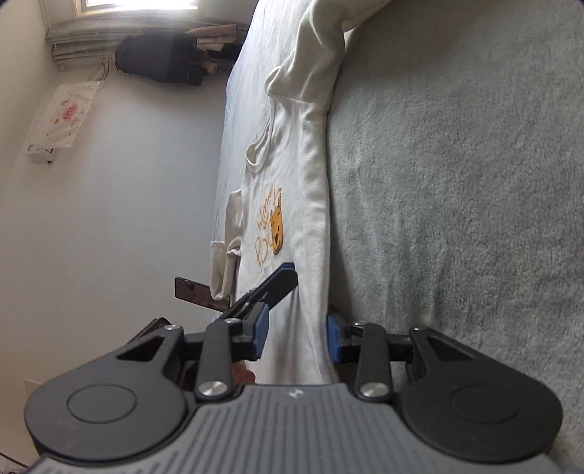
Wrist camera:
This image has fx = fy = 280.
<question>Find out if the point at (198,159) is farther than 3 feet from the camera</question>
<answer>Yes</answer>
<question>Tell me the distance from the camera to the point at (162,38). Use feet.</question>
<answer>5.9</answer>
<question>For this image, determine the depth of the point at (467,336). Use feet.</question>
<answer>0.3</answer>
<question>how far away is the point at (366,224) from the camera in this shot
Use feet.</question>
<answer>0.5</answer>
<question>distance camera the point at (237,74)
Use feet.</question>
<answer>4.5</answer>
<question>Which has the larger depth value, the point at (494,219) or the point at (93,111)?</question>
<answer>point at (93,111)</answer>
